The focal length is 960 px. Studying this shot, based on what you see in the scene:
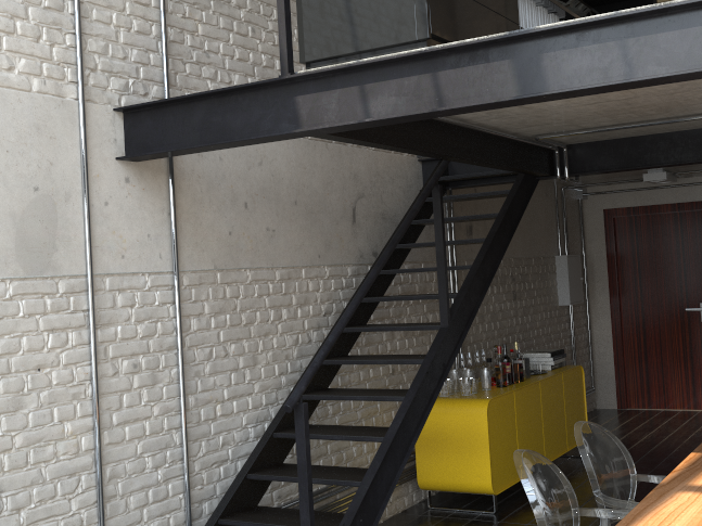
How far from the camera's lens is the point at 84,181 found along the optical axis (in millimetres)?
4249

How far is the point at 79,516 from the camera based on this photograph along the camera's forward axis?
4.16 metres

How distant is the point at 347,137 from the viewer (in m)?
4.27

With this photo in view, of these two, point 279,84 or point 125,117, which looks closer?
point 279,84

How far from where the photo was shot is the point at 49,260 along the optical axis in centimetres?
408

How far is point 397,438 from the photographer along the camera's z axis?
4.76 meters

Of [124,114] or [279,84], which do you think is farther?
[124,114]

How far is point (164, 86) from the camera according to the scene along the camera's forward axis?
474 cm

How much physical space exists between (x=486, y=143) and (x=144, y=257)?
2.21m

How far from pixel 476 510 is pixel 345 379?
136 centimetres

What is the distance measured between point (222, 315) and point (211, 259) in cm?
31

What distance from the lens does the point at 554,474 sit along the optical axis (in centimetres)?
379

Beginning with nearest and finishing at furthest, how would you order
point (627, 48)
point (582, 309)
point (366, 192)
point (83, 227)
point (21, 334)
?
point (627, 48), point (21, 334), point (83, 227), point (366, 192), point (582, 309)

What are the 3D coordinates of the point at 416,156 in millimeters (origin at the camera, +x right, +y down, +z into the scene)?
(491, -803, 7224)

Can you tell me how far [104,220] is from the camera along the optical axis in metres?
4.37

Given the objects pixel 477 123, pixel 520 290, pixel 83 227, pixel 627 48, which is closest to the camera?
pixel 627 48

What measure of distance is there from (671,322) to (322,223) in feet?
19.0

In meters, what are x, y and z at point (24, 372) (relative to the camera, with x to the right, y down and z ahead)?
(-1.34, 0.45, 3.95)

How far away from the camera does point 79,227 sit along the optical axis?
4.24m

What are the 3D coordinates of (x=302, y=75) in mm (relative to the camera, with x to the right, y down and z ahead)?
(-201, -772, 3924)

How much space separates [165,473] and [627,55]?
9.37 feet

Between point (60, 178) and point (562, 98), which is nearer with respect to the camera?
point (562, 98)

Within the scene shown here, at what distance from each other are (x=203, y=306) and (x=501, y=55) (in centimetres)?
217
